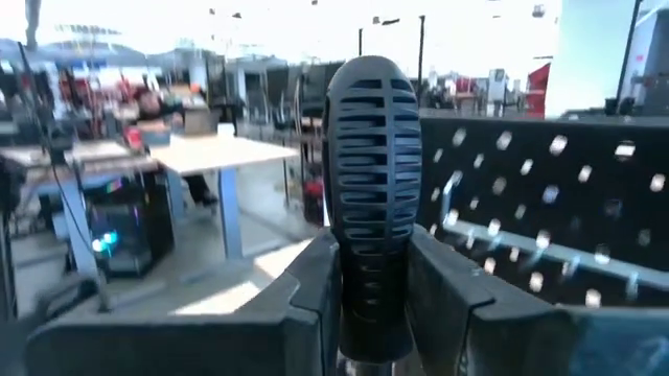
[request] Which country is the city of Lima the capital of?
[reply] Lima is the capital of Peru.
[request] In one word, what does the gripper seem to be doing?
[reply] Holding
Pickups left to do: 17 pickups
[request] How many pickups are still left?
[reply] 17 pickups
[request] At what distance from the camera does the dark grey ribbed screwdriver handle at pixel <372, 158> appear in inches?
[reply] Approximately 3.5 inches
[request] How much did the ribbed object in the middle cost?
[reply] I can't tell its price from the photo.
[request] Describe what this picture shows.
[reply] A dark ribbed object stands upright between two dark gripper fingers, with a blurry workshop with tables and equipment behind it.
